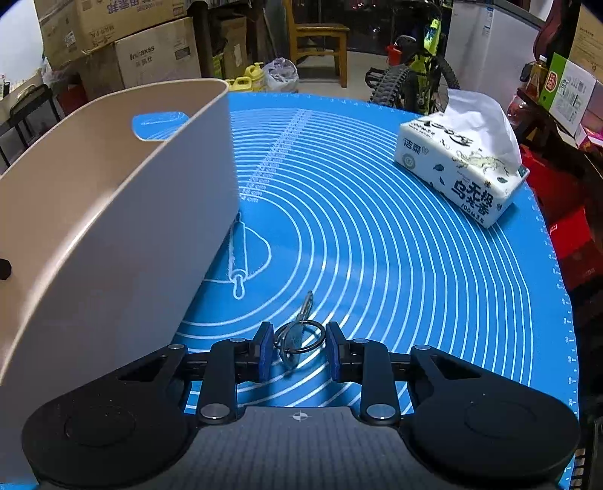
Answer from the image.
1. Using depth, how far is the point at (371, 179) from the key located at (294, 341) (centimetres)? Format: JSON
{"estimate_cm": 18.8}
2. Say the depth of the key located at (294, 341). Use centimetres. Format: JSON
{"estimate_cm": 17.3}
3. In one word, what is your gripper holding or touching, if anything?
Key
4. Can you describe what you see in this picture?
Your black gripper is over a blue mat with white curved lines, with a key on a ring between its fingertips, a large pale container on the left, a tissue box on the right, and cardboard boxes, a chair and a bicycle in the background.
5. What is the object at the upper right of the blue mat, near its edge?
A box of tissues
